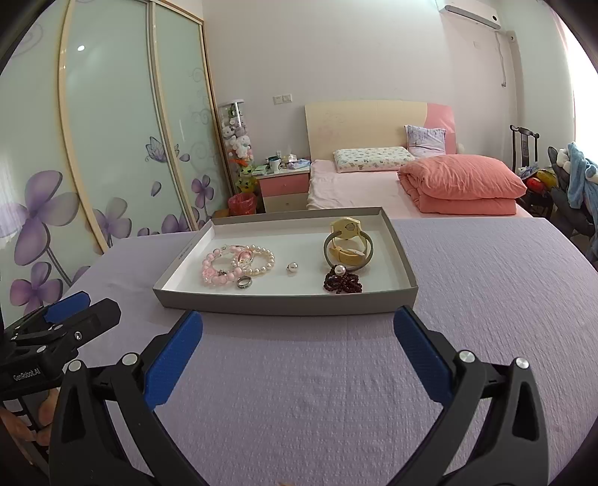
What's the z-distance of the grey box lid tray near x=287, y=306 from the camera? No need to be exact.
=> Around 24 cm.
How far apart are pixel x=232, y=171 and the yellow watch near x=347, y=235 in real space, point to point? No need to be exact.
=> Around 202 cm.
Which one's further back, the yellow watch near x=347, y=235 or the floral wardrobe near x=112, y=149?
=> The floral wardrobe.
How much distance separates the camera from the pearl earring near x=292, y=267? No need to be exact.
=> Around 32 cm.
Give the depth of the lilac cloth near x=486, y=299 relative to the camera. No need to be exact.
=> Around 21 cm.
